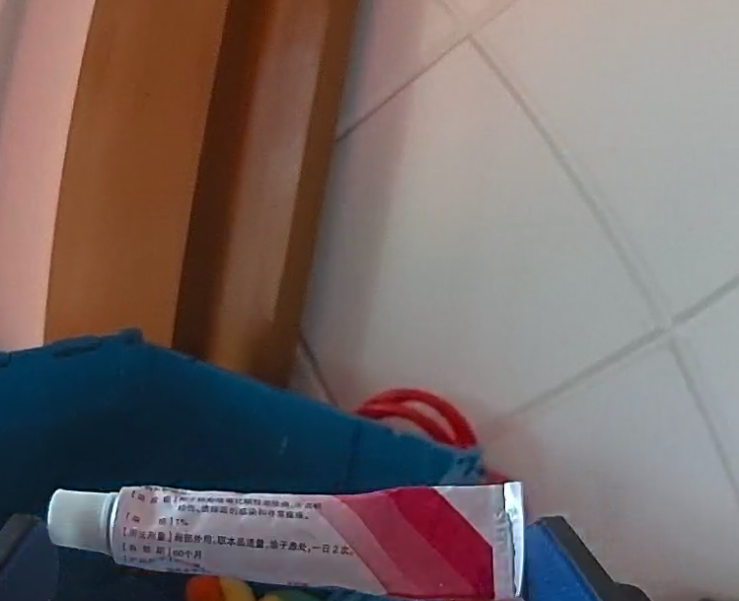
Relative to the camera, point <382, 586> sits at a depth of 10.3 cm.
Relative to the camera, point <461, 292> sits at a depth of 73.3 cm.
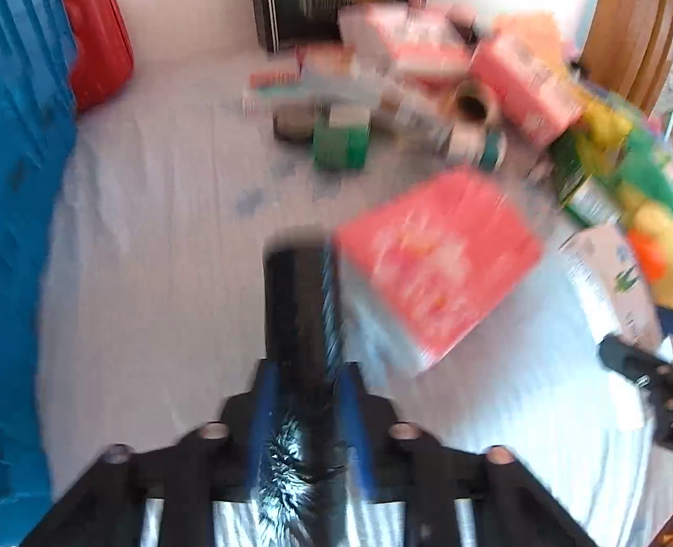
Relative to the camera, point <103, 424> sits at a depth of 16.2 cm.
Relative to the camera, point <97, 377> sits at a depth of 17.8 cm.
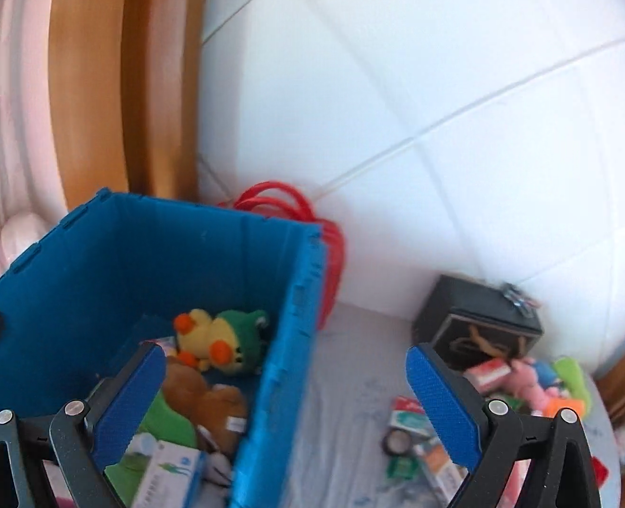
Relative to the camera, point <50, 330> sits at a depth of 30.3 cm.
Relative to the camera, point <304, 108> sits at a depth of 50.5 cm.
